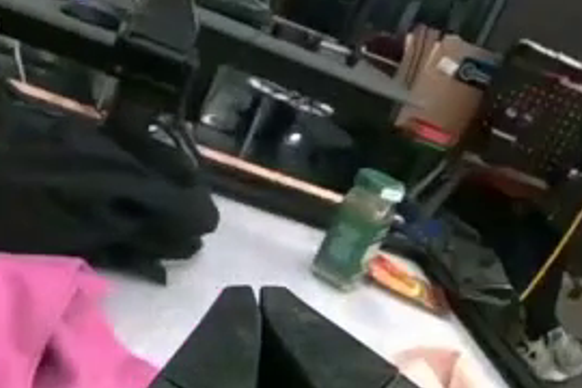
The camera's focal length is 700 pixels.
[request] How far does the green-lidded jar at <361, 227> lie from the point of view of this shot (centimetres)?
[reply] About 62.0 cm.
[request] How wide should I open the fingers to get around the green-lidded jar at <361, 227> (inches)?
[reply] About 1.9 in.
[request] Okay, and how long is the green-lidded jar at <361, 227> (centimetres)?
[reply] About 11.0 cm.
